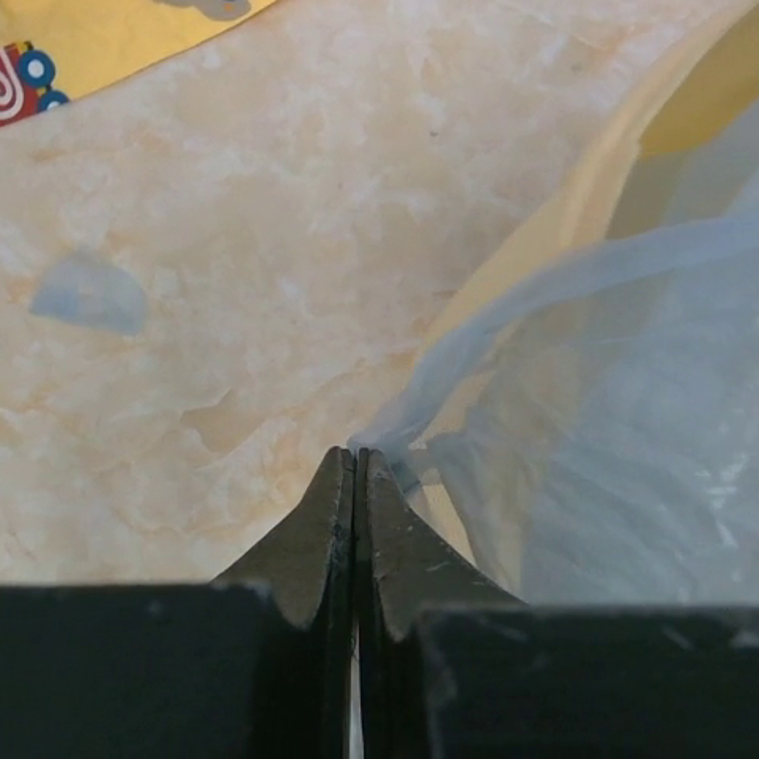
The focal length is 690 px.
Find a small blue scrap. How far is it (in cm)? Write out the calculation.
Pixel: (89, 296)
Edges: (42, 276), (146, 302)
Apparent size = √((146 - 42)² + (302 - 276)²) = 107 px
Physical size ≈ 5.5 cm
Distance = focal length · physical size / apparent size = 690 · 5.5 / 107 = 35.5 cm
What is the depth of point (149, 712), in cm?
3.0
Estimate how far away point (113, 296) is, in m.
0.355
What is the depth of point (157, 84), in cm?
37.0
